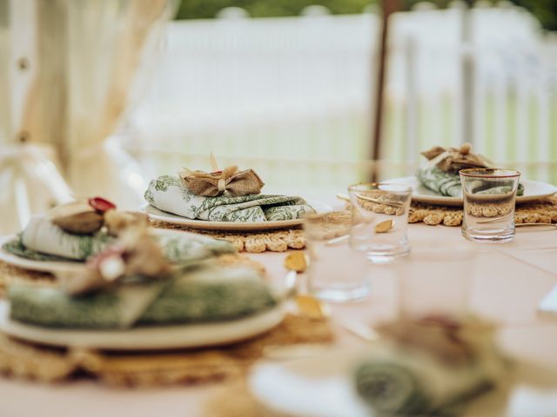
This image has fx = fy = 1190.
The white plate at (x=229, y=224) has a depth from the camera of one hundred sixty-one centimetres.
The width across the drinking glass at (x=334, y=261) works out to seven centimetres.
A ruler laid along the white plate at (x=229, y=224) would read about twenty-five centimetres.
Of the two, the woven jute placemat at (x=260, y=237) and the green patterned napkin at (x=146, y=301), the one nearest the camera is the green patterned napkin.
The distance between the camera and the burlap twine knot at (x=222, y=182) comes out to one hundred sixty-four centimetres.
